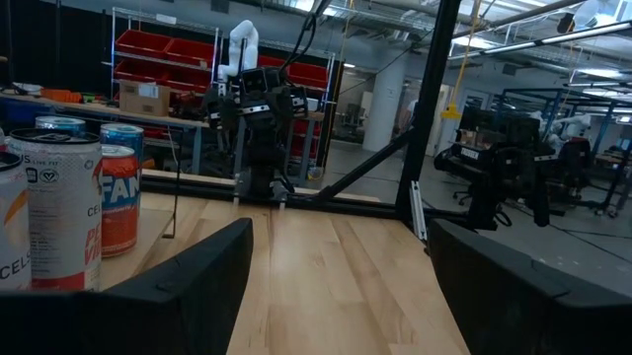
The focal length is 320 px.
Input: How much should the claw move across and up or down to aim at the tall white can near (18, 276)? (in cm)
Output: left 18.5, then down 6.0
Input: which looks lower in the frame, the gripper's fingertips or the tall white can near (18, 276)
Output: the tall white can near (18, 276)
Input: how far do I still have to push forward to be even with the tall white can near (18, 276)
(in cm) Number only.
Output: 5.7
